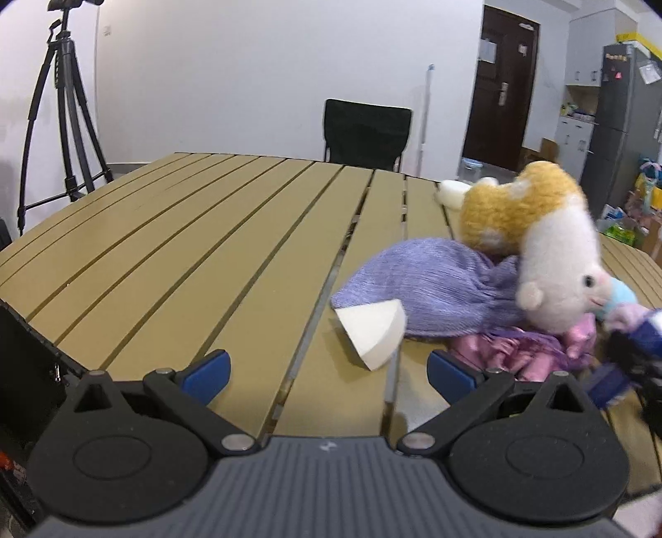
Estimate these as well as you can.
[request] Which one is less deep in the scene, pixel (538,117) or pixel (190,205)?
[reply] pixel (190,205)
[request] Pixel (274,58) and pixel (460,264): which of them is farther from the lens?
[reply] pixel (274,58)
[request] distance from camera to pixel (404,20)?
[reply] 119.3 centimetres
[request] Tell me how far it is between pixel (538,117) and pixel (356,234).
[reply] 420.6 centimetres
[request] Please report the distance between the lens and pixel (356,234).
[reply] 33.9 centimetres
